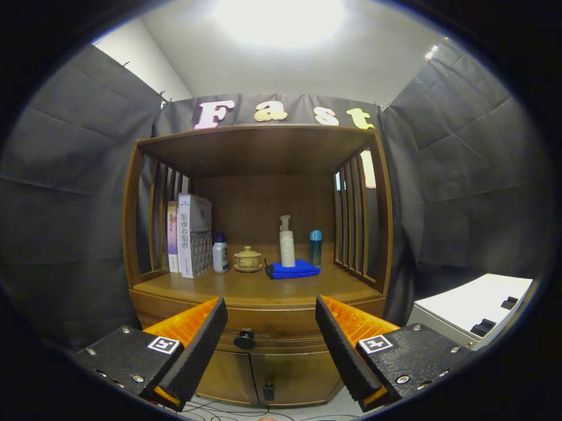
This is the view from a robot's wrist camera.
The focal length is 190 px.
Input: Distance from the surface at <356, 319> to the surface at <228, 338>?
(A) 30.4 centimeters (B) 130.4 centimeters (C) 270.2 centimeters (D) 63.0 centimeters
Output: (A) 30.4 centimeters
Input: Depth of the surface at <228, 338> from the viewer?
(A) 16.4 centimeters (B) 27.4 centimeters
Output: (B) 27.4 centimeters
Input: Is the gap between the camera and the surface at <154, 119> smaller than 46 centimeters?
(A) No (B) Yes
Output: (A) No
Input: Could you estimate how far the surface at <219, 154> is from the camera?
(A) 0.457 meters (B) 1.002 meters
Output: (A) 0.457 meters
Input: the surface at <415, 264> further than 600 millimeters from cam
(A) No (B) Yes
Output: (B) Yes
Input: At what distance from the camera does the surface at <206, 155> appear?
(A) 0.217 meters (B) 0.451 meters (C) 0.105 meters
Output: (B) 0.451 meters
